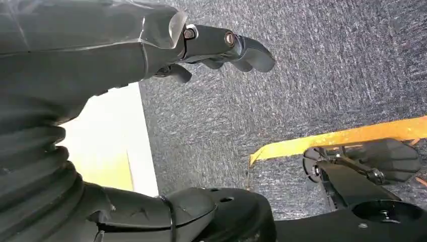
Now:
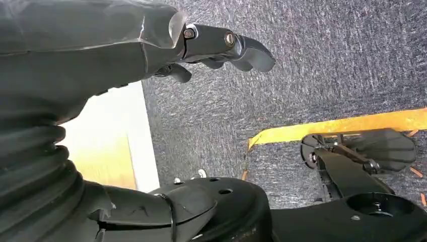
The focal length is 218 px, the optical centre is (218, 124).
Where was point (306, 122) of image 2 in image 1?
[306, 135]
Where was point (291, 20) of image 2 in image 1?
[285, 37]
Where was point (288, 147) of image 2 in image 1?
[290, 161]
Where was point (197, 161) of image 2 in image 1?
[199, 180]
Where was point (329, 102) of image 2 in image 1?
[328, 114]
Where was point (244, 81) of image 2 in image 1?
[243, 97]
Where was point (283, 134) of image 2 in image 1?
[284, 149]
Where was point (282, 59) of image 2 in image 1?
[279, 75]
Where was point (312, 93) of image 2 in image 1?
[311, 106]
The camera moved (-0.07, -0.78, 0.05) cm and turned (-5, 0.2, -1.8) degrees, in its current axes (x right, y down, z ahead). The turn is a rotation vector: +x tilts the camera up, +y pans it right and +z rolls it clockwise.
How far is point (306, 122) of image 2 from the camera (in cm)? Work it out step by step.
In image 1: (306, 135)
Lens distortion: small
With the camera's turn undone = (306, 135) rotated by (5, -0.2, 1.8) degrees = (305, 119)
Parallax in y = 119 - 122 = -3 px, too small to triangulate
Depth by eye ~ 54.6 cm
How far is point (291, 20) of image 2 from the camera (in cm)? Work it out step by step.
In image 1: (285, 37)
Lens distortion: small
With the camera's turn undone = (285, 37) rotated by (5, -0.2, 1.8) degrees = (290, 16)
Parallax in y = 16 - 20 = -4 px, too small to triangulate
Depth by eye ~ 52.9 cm
